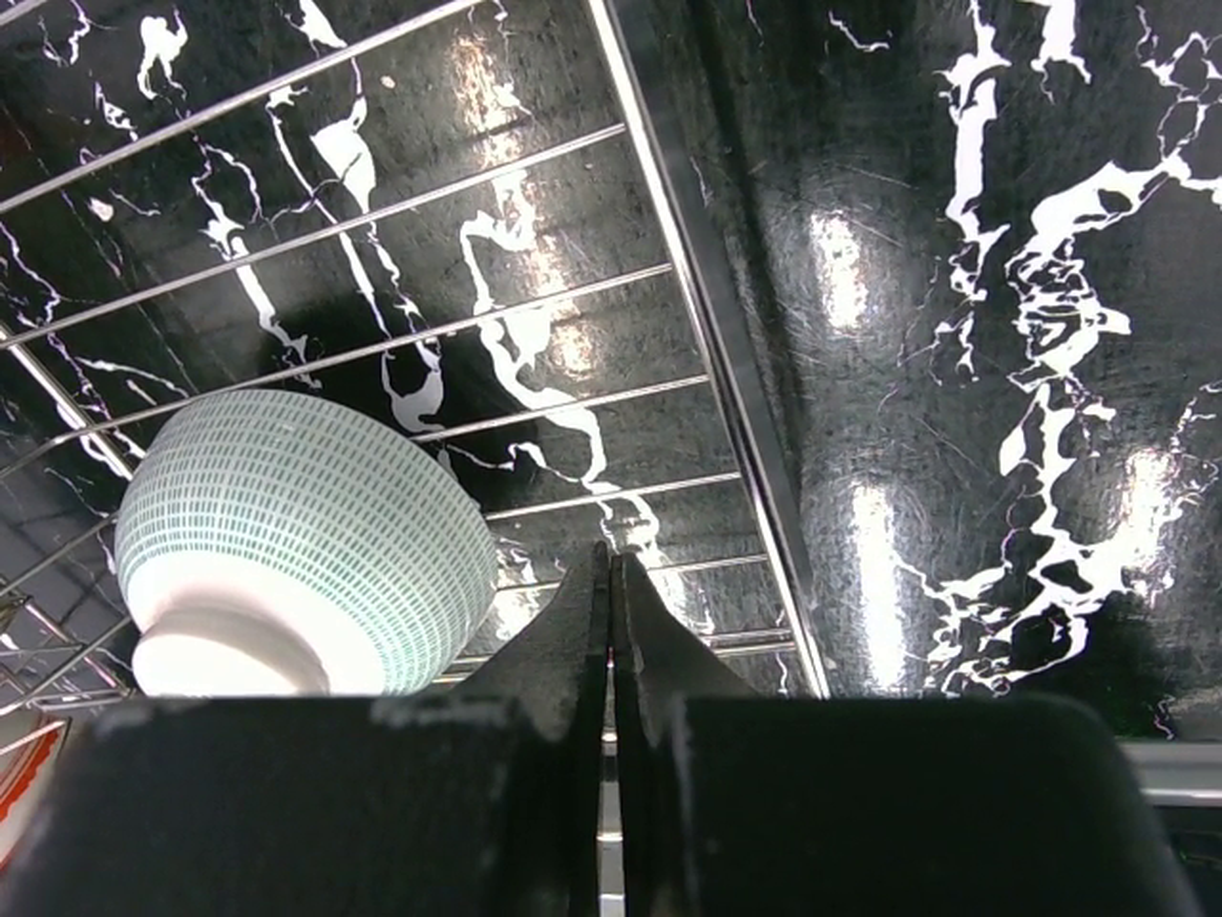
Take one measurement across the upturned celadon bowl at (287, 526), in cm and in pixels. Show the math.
Actual span ≈ 9.9 cm
Opposite edges: (115, 544), (491, 540)
Span in pixels = √((491 − 115)² + (544 − 540)²) = 376 px
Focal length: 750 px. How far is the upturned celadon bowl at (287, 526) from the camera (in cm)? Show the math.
Distance from the camera = focal length × actual span / span in pixels = 750 × 9.9 / 376 = 19.7 cm
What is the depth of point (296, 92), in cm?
17.8
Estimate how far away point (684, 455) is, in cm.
22.7
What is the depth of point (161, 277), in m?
0.22
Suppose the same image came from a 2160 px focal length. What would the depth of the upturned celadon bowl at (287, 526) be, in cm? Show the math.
Distance from the camera = focal length × actual span / span in pixels = 2160 × 9.9 / 376 = 56.9 cm
